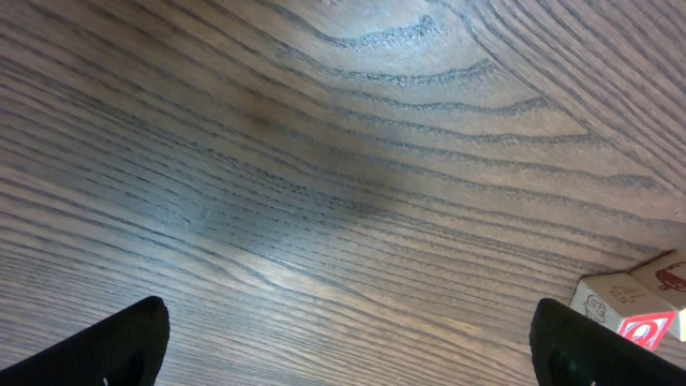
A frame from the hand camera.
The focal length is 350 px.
<question>How far must I push the gripper forward so the fingertips line up with the red-faced cube at (613,299) in centimeters? Roughly is fine. Just the number.</question>
<answer>7</answer>
<question>What lateral offset do the fingertips have to make up to be aligned with the red-faced cube at (613,299) in centimeters? Roughly is fine. Just the number. Use signs: + is right.</question>
<answer>+14</answer>
